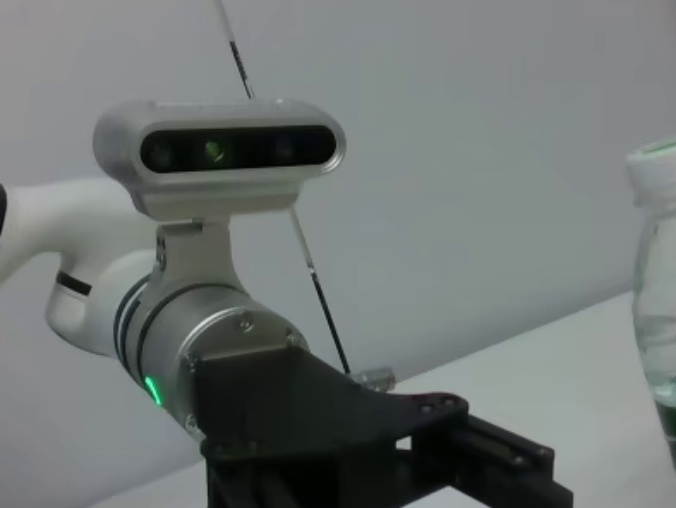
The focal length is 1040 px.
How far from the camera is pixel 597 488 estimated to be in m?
0.532

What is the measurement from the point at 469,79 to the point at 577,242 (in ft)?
0.536

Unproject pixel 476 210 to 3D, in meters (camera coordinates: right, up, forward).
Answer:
(0.112, 0.036, 0.843)

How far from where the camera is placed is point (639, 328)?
0.401 m

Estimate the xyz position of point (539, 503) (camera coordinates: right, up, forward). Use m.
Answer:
(0.060, -0.075, 0.309)

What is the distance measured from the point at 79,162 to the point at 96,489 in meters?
0.254

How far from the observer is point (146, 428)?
81.9cm

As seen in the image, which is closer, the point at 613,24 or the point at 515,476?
the point at 515,476

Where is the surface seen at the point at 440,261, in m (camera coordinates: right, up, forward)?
(0.083, -0.006, 0.845)

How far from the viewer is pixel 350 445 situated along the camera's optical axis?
320 millimetres

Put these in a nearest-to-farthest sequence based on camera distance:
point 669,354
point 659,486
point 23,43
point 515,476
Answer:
point 515,476 < point 669,354 < point 659,486 < point 23,43

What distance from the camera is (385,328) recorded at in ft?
2.778

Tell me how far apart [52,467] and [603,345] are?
0.428 metres

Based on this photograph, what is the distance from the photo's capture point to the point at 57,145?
2.573ft

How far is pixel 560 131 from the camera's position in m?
0.842

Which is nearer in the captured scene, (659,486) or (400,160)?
(659,486)

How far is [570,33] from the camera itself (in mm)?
832

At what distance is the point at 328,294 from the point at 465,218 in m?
0.128

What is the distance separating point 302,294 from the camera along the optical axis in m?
0.831

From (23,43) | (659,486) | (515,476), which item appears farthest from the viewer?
(23,43)

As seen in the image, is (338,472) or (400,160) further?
(400,160)

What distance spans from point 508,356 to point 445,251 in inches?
4.07

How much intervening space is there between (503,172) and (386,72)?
0.409 ft
